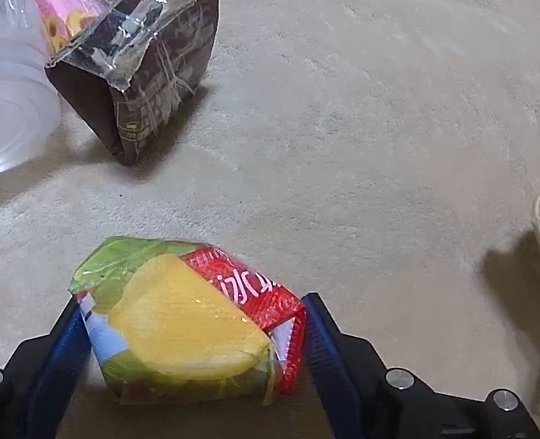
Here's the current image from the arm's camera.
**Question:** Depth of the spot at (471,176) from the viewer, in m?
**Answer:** Around 0.163 metres.

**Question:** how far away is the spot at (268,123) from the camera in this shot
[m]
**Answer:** The camera is 0.152 metres from the spot at (268,123).

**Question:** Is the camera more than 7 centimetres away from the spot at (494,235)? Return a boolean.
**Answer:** true

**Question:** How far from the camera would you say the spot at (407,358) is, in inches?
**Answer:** The spot at (407,358) sits about 5.1 inches away.

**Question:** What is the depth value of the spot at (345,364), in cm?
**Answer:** Estimated at 8.7 centimetres.

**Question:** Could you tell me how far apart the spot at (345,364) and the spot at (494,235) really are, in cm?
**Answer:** Just about 11.2 centimetres.

